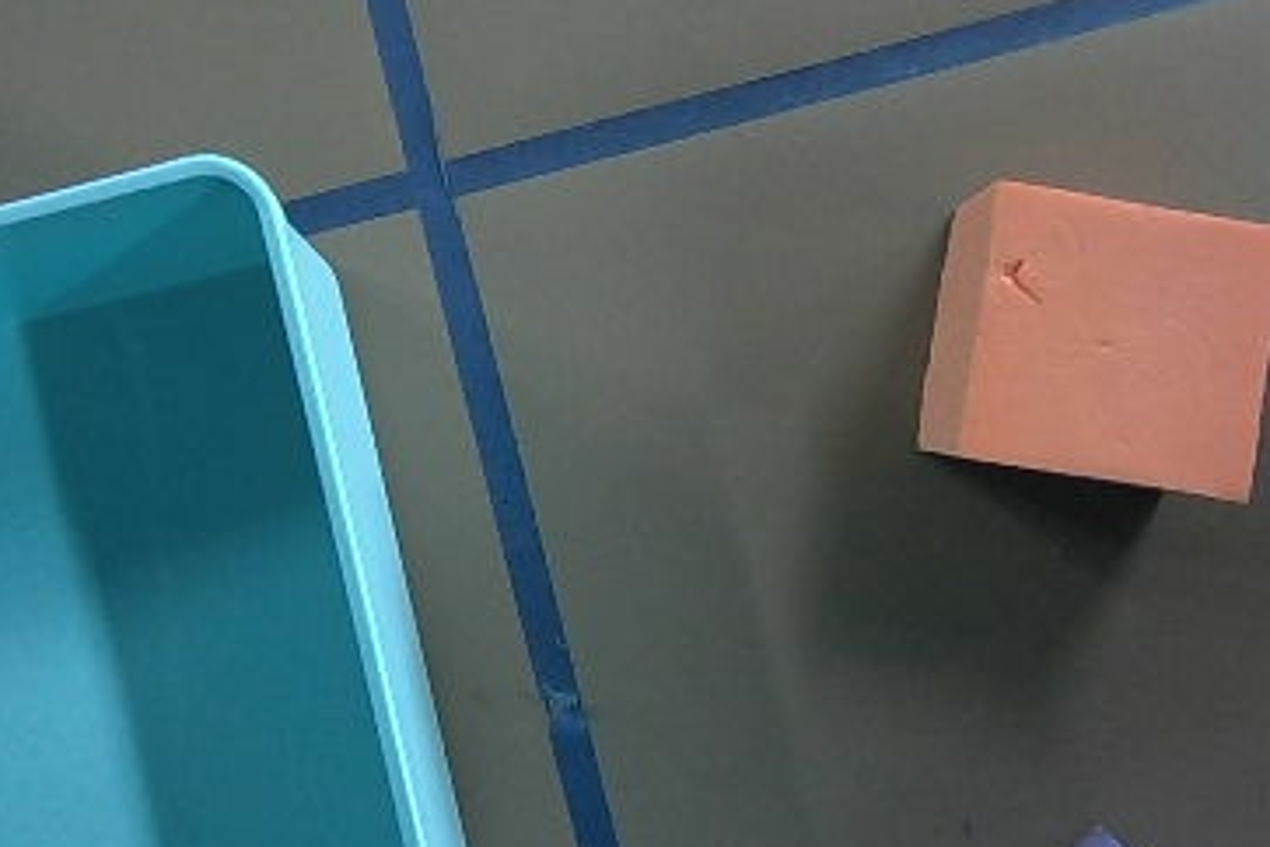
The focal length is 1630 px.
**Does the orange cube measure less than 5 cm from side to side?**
no

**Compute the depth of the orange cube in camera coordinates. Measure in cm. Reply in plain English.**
Close to 34.7 cm.

